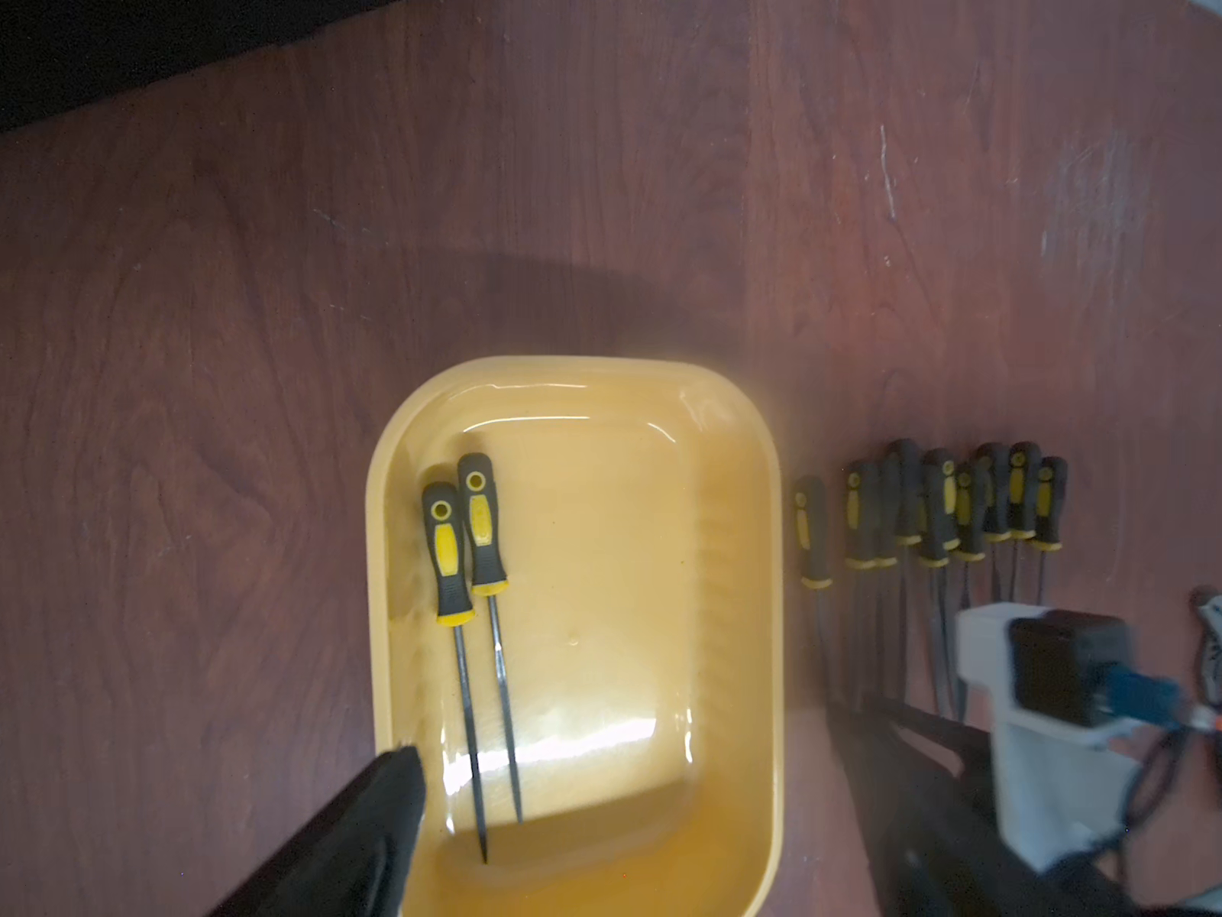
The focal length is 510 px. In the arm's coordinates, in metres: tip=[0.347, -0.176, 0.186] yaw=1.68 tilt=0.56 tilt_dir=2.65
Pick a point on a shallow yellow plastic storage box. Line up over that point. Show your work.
Shallow yellow plastic storage box: pixel (631, 450)
Going straight down, the gripper lands at: (530, 572)
Gap right in the image ≈ 0.052 m
Gap up in the image ≈ 0.057 m
Image right, in the arm's axes = (cos(yaw), sin(yaw)) = (cos(1.68), sin(1.68)) = (-0.109, 0.994)
Image up, in the arm's axes = (-sin(yaw), cos(yaw)) = (-0.994, -0.109)
Move = gap right · image right + gap up · image up = 0.052 · (-0.109, 0.994) + 0.057 · (-0.994, -0.109) = (-0.062, 0.045) m
Goal = tip + move = (0.347, -0.176) + (-0.062, 0.045) = (0.285, -0.131) m
Distance to move = √((-0.062)² + 0.045²) = 0.077 m
Already lined up (within 0.02 m)? 0.077 ≥ 0.02, so no
